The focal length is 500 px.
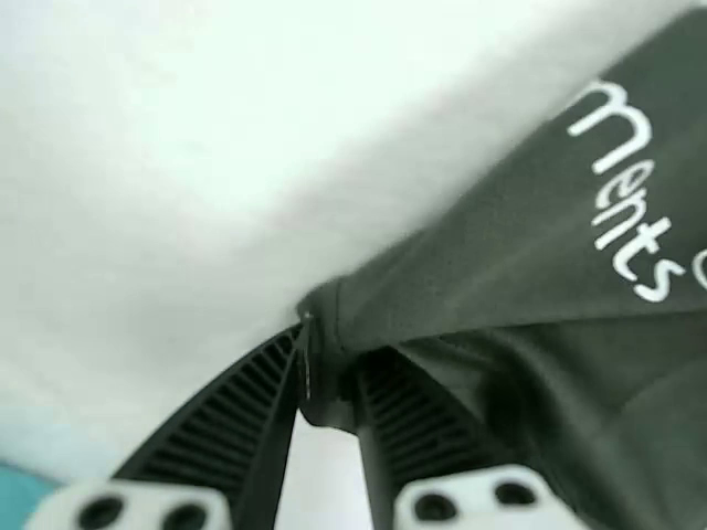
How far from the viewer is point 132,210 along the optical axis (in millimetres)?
139

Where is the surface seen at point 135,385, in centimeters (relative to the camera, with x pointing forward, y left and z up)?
(16.2, 7.0, -3.9)

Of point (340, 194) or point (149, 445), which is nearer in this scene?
point (149, 445)

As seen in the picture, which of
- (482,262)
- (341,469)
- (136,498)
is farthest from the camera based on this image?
(341,469)

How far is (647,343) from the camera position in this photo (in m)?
0.145

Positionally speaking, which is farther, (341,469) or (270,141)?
(341,469)

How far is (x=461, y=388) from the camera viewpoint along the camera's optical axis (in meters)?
0.153

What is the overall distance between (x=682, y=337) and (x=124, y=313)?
16.4 cm

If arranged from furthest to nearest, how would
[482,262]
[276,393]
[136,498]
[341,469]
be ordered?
[341,469], [482,262], [276,393], [136,498]

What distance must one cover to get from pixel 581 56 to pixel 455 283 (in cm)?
6.3

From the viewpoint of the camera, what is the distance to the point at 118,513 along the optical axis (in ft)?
0.235

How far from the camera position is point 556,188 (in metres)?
0.125

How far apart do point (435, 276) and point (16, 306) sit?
12.6 centimetres

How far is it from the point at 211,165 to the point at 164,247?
0.029m

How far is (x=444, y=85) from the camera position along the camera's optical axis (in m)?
0.124

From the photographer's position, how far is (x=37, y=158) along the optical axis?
13.4 centimetres

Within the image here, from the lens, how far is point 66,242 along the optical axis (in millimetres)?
143

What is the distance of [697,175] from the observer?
0.123m

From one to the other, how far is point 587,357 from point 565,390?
0.012 meters

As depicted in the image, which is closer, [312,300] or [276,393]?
[276,393]

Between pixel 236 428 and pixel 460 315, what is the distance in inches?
2.61

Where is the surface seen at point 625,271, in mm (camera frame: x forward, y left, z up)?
(133, -72, -2)

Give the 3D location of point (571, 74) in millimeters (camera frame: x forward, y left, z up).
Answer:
(122, -53, 46)
